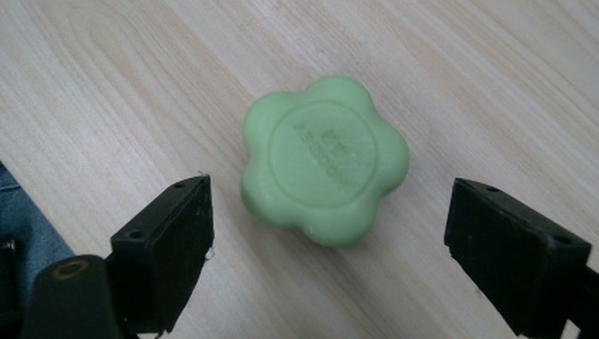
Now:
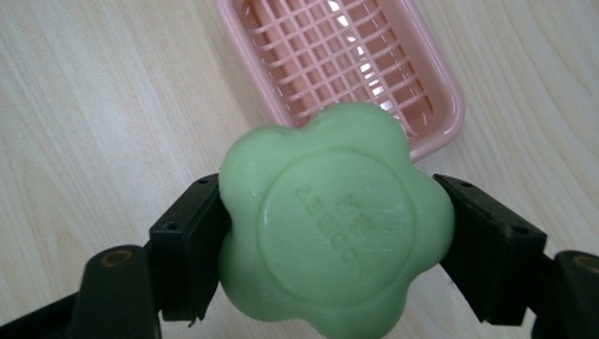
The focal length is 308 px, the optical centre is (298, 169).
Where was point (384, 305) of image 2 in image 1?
moved
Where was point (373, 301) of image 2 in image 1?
moved
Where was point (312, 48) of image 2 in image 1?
out of view
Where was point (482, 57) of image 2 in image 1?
out of view
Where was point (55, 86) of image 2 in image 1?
out of view
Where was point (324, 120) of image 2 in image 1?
moved
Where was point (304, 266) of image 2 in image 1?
moved
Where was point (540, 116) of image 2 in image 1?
out of view
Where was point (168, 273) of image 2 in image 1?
on the gripper
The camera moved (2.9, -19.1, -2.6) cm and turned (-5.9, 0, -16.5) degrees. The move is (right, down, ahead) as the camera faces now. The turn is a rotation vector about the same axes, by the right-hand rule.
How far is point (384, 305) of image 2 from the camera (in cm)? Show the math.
Same point in image 1: it moved, so can't triangulate
Depth by eye ~ 7.0 cm
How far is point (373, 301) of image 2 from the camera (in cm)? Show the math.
Same point in image 1: it moved, so can't triangulate
Depth by eye ~ 6.9 cm
